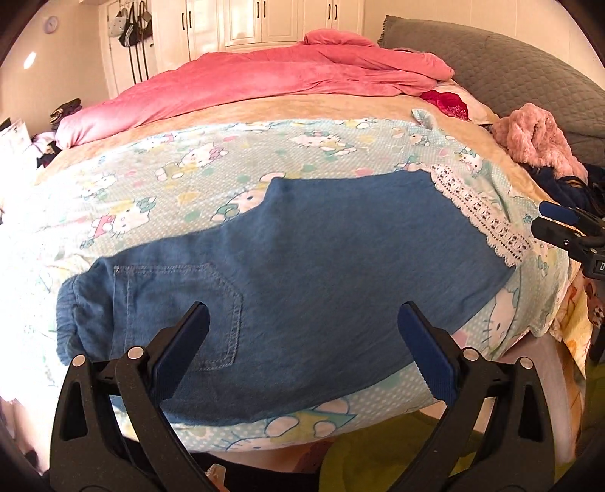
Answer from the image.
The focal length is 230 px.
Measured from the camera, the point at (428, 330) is 7.9 centimetres away.
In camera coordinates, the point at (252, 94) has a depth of 64.4 centimetres.
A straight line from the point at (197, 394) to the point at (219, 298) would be 8.3 centimetres long.
